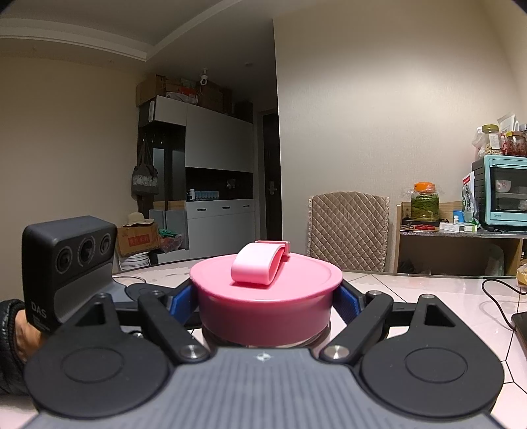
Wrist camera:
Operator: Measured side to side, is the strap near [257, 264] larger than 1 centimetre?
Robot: Yep.
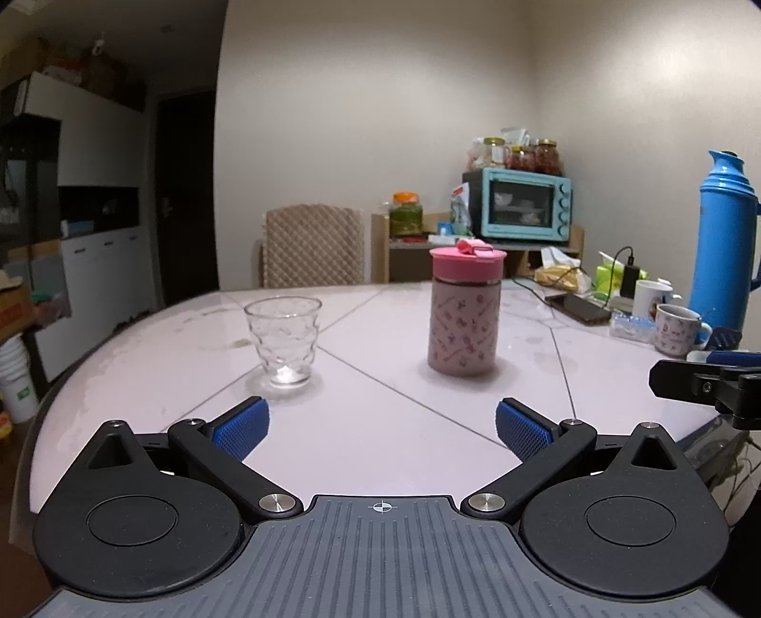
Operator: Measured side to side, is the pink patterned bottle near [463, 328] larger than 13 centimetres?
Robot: Nope.
